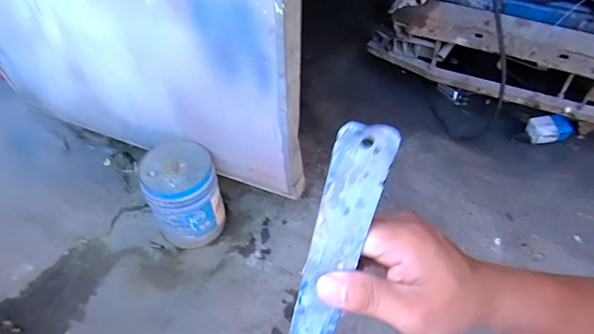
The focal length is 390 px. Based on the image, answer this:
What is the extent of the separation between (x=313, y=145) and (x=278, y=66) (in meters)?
0.957

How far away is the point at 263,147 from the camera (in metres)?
1.346

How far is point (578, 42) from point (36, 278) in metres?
2.235

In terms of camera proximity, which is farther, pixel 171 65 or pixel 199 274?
pixel 199 274

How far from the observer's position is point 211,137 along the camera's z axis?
143.0 centimetres

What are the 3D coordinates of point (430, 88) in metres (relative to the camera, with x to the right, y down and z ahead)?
(0.715, -0.420, 2.105)

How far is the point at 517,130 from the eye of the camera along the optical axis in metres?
2.023

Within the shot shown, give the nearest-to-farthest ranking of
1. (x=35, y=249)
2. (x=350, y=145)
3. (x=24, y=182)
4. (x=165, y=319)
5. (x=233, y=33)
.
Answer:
(x=350, y=145) → (x=233, y=33) → (x=165, y=319) → (x=35, y=249) → (x=24, y=182)

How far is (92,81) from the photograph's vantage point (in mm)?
1535

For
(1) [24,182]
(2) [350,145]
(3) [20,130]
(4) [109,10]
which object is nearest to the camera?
(2) [350,145]

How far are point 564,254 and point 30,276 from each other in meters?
2.088

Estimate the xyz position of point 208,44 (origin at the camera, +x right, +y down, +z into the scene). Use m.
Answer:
(-0.252, -0.347, 1.116)

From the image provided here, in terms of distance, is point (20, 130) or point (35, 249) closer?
point (35, 249)

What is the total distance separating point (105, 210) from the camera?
1706 mm

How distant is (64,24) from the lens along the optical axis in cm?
135.7

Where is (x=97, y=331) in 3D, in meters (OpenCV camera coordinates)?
(-0.688, 0.566, 1.355)

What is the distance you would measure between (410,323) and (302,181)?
4.111ft

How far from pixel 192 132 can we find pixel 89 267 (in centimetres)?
66.8

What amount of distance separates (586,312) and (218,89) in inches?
44.01

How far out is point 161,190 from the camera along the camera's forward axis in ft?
4.415

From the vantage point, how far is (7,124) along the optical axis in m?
1.891

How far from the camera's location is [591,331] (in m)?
0.268
